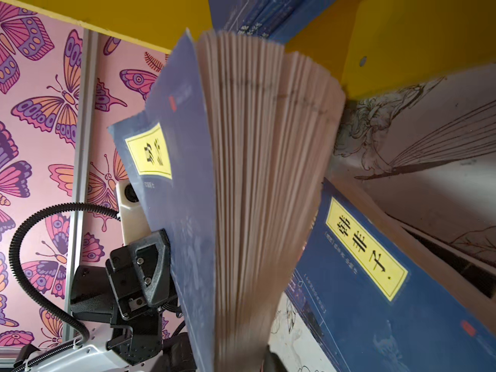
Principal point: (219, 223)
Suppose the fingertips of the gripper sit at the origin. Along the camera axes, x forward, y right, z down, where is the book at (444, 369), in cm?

(5.7, 13.6, 3.1)

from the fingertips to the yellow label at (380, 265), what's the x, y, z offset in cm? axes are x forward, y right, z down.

(9.9, 12.5, -2.0)

